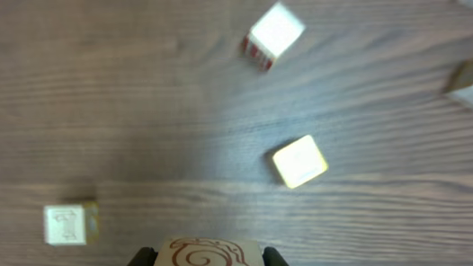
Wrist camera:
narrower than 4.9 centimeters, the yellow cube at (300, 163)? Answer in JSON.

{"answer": true}

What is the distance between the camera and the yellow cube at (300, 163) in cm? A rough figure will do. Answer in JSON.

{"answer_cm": 21}

